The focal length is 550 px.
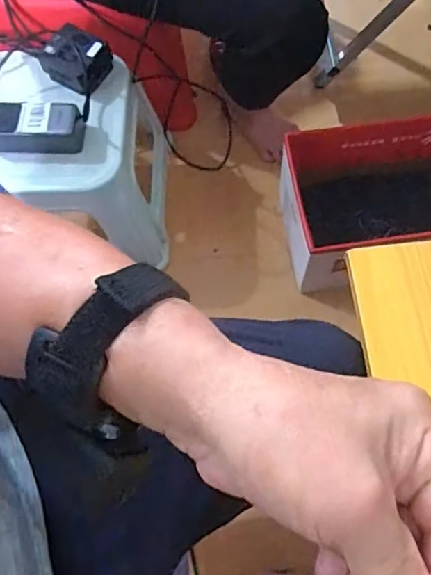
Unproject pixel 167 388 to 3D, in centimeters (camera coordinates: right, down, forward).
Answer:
(-1.7, 3.7, 21.9)

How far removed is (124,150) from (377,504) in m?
0.702

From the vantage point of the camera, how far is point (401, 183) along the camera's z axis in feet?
3.155

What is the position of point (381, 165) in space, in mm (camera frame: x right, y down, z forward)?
(300, -222, 940)

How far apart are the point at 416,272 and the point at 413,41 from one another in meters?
0.983

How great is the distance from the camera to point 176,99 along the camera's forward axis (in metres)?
1.044

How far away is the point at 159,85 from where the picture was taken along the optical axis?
968 mm

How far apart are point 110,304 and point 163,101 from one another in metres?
0.868

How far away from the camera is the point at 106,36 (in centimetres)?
84.5

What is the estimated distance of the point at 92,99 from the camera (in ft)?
2.752

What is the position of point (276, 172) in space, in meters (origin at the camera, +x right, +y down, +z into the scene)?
(0.122, -0.229, 1.051)

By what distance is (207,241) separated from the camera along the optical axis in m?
1.064

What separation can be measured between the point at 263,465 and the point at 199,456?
44mm

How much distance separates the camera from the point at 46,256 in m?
0.253

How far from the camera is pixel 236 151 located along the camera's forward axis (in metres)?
1.069

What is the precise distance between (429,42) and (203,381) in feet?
4.146

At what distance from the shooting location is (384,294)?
0.465 meters

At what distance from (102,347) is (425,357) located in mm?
310
